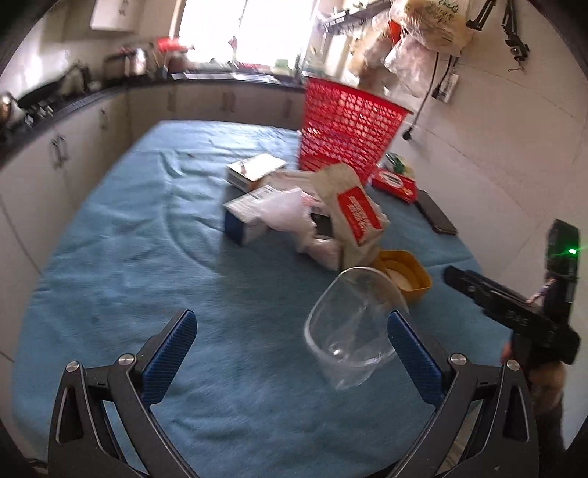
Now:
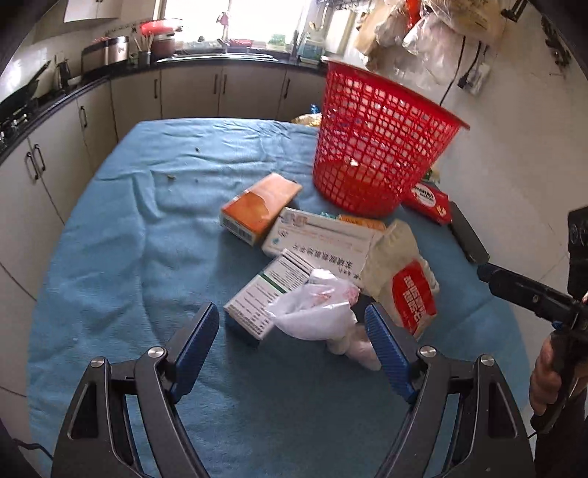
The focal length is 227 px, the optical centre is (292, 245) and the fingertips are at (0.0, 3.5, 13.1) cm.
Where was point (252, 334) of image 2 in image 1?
[242, 221]
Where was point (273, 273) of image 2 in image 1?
[258, 194]
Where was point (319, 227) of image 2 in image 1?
[294, 177]
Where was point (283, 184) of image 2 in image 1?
[272, 159]
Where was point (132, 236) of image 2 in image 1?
[161, 184]
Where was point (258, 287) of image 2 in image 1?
[248, 199]
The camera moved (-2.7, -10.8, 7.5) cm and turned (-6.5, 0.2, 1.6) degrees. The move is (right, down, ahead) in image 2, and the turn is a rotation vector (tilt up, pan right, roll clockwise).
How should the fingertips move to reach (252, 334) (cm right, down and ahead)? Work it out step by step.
Match in image 1: (242, 221)
Lens distortion: small
With the camera's turn undone = (242, 221) rotated by (6.5, -0.2, -1.6) degrees = (239, 196)
Disparity in y = 196 - 334 = -138 px
Pixels from centre = 196 - 245 = -49 px
Depth = (focal length * move down - pixels from centre * move ahead) / disparity = (227 * (-10.8) - (-49) * 7.5) / (-138) = (-2451.6 - (-367.5)) / (-138) = -2084.1 / (-138) = 15.1 cm
Right of the camera: about -2.9 cm
Down from the camera: about 6.3 cm
From the fingertips = (right, down, depth) - fingertips = (-2.9, 6.3, 15.1) - (0.0, 3.5, 13.1) = (-2.9, 2.8, 2.0) cm
Between the fingers? no
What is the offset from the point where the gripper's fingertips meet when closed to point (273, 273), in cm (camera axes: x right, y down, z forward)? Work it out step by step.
Match in image 1: (258, 194)
Lens distortion: small
With the camera's turn undone = (258, 194) rotated by (6.5, -0.2, -1.6) degrees = (254, 167)
Disparity in y = 167 - 273 = -106 px
Pixels from centre = 167 - 245 = -78 px
Depth = (focal length * move down - pixels from centre * move ahead) / disparity = (227 * (-10.8) - (-78) * 7.5) / (-106) = (-2451.6 - (-585)) / (-106) = -1866.6 / (-106) = 17.6 cm
Right of the camera = (x - centre x) * depth / focal length = (273 - 292) * 17.6 / 227 = -1.5 cm
Down from the camera = (y - centre y) * depth / focal length = (273 - 245) * 17.6 / 227 = 2.2 cm
From the fingertips = (right, down, depth) - fingertips = (-1.5, 2.2, 17.6) - (0.0, 3.5, 13.1) = (-1.5, -1.3, 4.5) cm
Between the fingers? no
